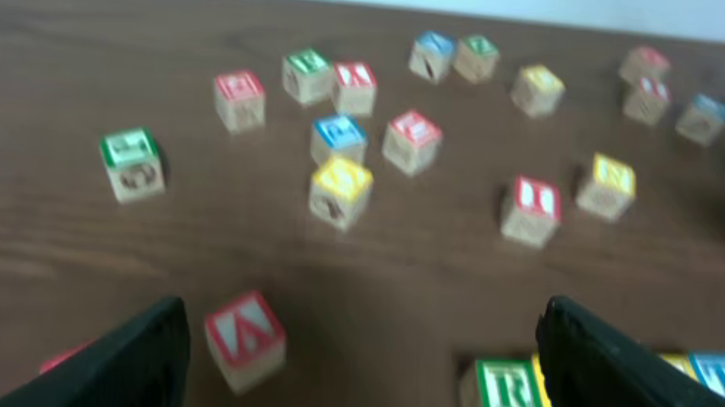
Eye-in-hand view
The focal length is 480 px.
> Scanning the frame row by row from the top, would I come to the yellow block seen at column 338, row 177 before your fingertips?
yep
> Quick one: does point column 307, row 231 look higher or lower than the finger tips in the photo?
higher
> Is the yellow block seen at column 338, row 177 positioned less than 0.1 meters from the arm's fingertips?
nope
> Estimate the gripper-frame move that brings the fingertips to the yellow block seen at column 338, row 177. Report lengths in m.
left by 0.014 meters; down by 0.076 meters; forward by 0.200 meters
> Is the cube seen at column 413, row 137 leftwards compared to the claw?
nope
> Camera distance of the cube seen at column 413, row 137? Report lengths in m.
approx. 0.348 meters
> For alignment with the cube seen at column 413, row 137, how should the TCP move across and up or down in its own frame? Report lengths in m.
right by 0.039 meters; down by 0.069 meters
